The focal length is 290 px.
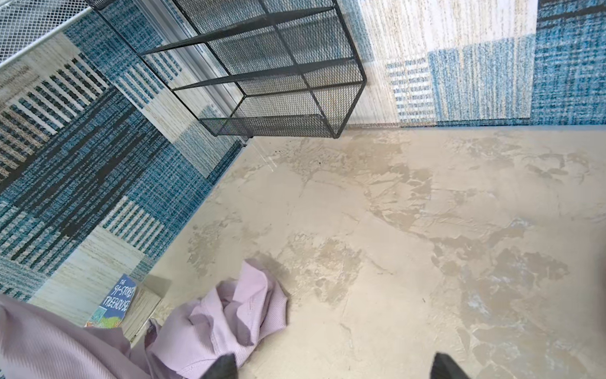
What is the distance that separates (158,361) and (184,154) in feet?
1.506

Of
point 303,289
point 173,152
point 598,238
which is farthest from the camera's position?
point 173,152

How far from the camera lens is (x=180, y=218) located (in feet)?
2.393

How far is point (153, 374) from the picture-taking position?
35.2 centimetres

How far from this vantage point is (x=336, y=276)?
379 millimetres

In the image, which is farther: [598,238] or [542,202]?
[542,202]

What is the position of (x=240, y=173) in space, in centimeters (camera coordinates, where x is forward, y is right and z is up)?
(67.2, -13.5, 3.2)

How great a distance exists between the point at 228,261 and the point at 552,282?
44.4 centimetres

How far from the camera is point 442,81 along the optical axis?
16.83 inches

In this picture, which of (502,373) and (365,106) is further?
(365,106)

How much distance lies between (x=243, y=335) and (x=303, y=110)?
1.301 feet

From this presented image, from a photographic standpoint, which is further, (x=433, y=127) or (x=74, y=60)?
(x=74, y=60)

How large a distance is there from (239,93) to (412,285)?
0.547 metres

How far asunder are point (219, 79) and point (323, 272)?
0.364 m

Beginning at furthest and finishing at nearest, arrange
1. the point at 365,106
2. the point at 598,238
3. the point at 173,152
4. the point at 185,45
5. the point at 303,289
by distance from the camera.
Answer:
the point at 173,152, the point at 365,106, the point at 185,45, the point at 303,289, the point at 598,238

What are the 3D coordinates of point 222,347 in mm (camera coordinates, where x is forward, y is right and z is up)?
(337, -90, -170)

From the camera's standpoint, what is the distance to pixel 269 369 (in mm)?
346

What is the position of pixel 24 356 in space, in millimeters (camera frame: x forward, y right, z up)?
(273, -240, -137)

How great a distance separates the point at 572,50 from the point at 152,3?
27.43 inches

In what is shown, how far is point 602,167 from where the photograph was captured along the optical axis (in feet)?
0.955

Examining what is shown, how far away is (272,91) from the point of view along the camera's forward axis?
0.630 meters

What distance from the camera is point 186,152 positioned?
0.724m

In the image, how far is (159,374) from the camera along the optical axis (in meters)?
0.357
